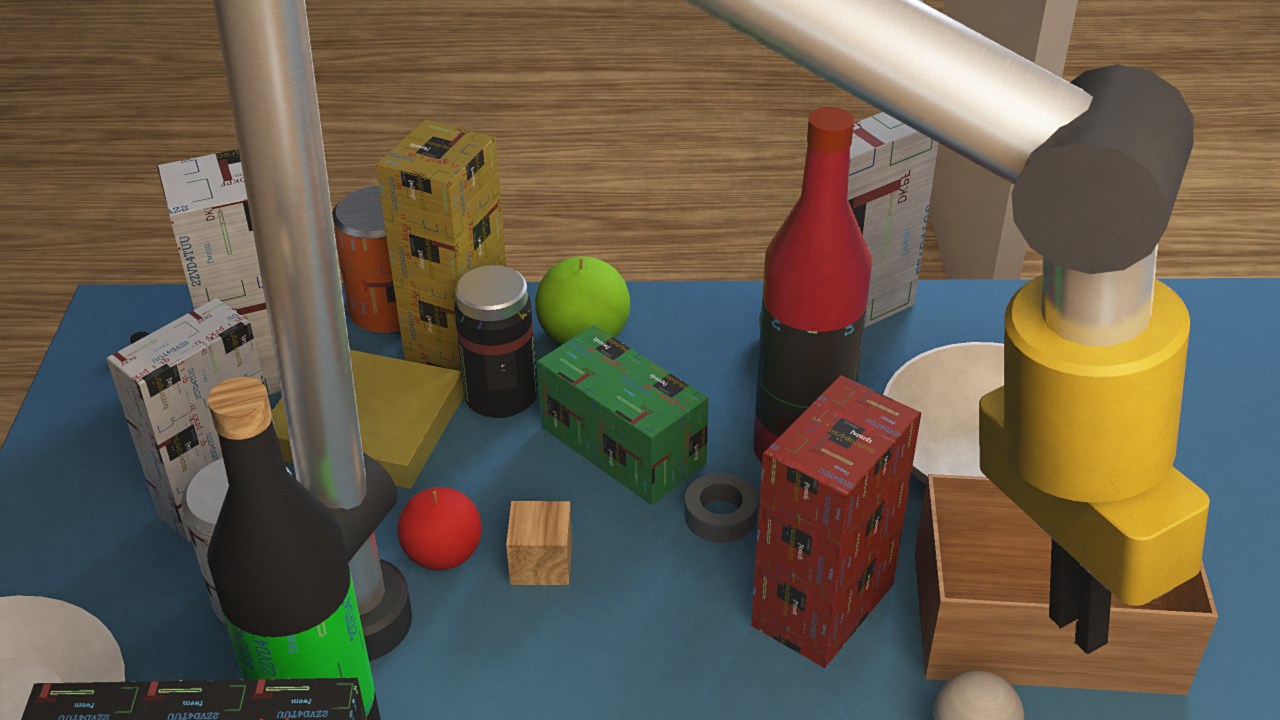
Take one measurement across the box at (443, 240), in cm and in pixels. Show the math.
Physical size ≈ 20.7 cm
Endpoints: (433, 121), (454, 369)
Apparent size = √((454 - 433)² + (369 - 121)²) = 249 px
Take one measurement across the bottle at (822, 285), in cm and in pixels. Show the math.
Physical size ≈ 7.3 cm
Endpoints: (763, 282), (868, 289)
Apparent size = √((868 - 763)² + (289 - 282)²) = 105 px
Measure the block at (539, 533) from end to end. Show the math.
Physical size ≈ 5.9 cm
Endpoints: (539, 501), (539, 584)
Apparent size = 584 - 501 = 83 px
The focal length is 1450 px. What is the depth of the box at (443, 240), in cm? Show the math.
Depth = focal length × physical size / apparent size = 1450 × 20.7 / 249 = 120.5 cm
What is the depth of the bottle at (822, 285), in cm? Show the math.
Depth = focal length × physical size / apparent size = 1450 × 7.3 / 105 = 100.8 cm
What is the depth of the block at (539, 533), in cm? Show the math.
Depth = focal length × physical size / apparent size = 1450 × 5.9 / 83 = 103.1 cm
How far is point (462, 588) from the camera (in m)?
1.04
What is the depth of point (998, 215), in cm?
215.2
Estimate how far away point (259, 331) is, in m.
1.16
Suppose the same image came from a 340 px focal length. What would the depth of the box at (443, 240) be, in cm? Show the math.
Depth = focal length × physical size / apparent size = 340 × 20.7 / 249 = 28.3 cm
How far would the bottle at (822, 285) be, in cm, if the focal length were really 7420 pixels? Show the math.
Depth = focal length × physical size / apparent size = 7420 × 7.3 / 105 = 515.9 cm
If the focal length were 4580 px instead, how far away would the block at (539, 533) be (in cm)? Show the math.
Depth = focal length × physical size / apparent size = 4580 × 5.9 / 83 = 325.6 cm
